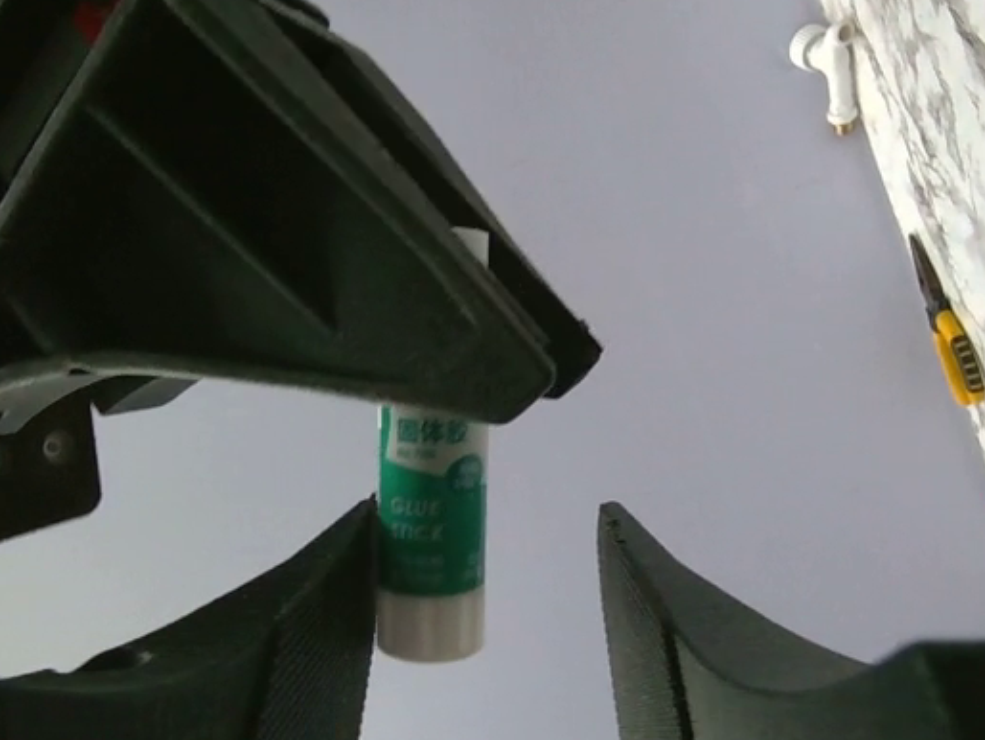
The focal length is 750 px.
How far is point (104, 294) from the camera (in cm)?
13.1
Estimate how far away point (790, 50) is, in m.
0.717
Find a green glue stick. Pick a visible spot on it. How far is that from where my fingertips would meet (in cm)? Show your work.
Where the fingertips would meet: pixel (491, 520), depth ≈ 14.9 cm
Green glue stick: pixel (432, 453), depth ≈ 12.5 cm
Ahead = object depth - fingertip depth = 12.5 - 14.9 = -2.4 cm
Right of the fingertips ≈ -0.9 cm
Down from the fingertips ≈ -1.4 cm
Total distance = √(ahead² + right² + down²) = √((-2.4)² + (-0.9)² + (-1.4)²) = 2.9 cm
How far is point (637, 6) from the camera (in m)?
0.755
